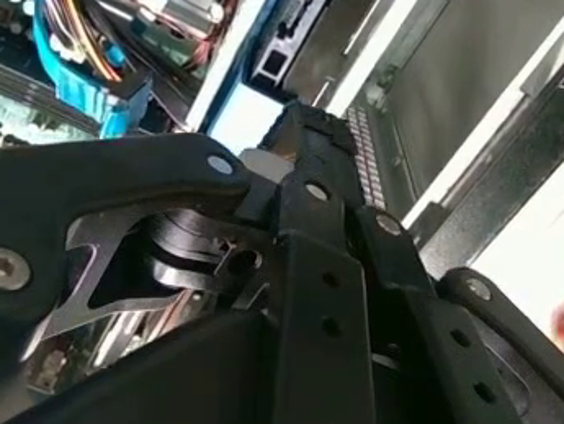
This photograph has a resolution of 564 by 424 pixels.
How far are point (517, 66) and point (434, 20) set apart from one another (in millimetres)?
114

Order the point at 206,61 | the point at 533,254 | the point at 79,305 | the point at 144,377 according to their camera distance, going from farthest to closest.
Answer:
the point at 533,254 > the point at 206,61 > the point at 79,305 > the point at 144,377

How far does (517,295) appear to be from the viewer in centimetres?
46.0

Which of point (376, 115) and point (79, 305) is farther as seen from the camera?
point (376, 115)

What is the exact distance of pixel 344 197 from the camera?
0.429ft

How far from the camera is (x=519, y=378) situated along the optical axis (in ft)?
0.355

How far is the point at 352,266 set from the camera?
0.098 metres

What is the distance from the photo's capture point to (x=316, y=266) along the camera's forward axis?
94 mm

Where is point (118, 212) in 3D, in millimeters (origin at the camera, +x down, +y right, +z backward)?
(0, -24, -93)

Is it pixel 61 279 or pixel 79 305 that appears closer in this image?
pixel 61 279

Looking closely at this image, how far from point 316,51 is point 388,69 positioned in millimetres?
170

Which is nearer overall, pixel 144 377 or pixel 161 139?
pixel 144 377

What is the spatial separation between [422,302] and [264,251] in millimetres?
27

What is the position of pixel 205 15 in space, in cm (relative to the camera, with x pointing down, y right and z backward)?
(-10.6, -4.2, -34.5)

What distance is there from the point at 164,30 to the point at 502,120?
0.527 feet

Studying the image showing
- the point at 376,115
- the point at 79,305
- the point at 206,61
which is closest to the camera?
the point at 79,305

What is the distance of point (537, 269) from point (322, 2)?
12.55 inches

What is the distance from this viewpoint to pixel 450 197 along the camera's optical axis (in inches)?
8.27

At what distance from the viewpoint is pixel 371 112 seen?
1.166 feet

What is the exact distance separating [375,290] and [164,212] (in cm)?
3.7

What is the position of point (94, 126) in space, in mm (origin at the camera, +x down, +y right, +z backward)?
(-48, -106, -360)

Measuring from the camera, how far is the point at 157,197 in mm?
99

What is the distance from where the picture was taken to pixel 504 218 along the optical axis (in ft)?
0.684
